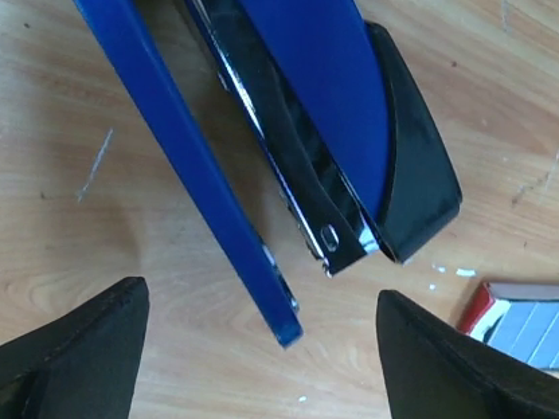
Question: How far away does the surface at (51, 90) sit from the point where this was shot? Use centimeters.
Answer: 12 cm.

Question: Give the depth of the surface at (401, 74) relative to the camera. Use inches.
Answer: 5 in.

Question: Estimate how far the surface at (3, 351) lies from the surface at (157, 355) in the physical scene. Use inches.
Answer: 3 in.

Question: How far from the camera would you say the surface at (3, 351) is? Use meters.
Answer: 0.09 m.

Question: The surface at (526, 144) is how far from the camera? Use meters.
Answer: 0.17 m.

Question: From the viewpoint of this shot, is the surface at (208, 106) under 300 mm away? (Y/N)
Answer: Y.

